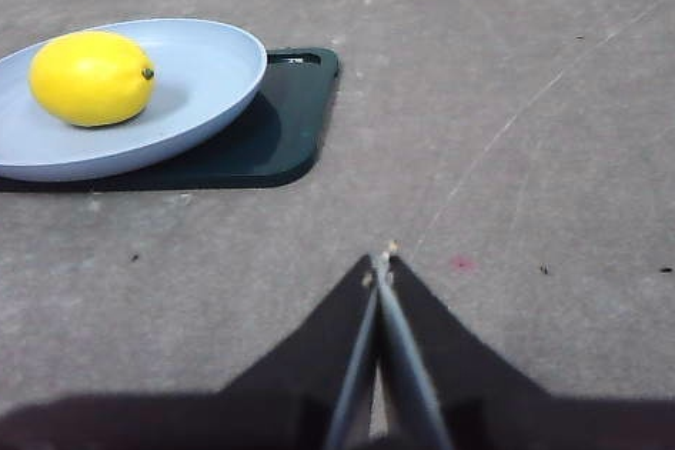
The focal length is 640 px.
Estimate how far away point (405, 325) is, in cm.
9.8
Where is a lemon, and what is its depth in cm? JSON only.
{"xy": [90, 77], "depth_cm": 37.5}
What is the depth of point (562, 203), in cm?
33.0
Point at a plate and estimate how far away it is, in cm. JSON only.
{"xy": [211, 63], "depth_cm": 45.9}
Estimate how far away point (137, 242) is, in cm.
32.8
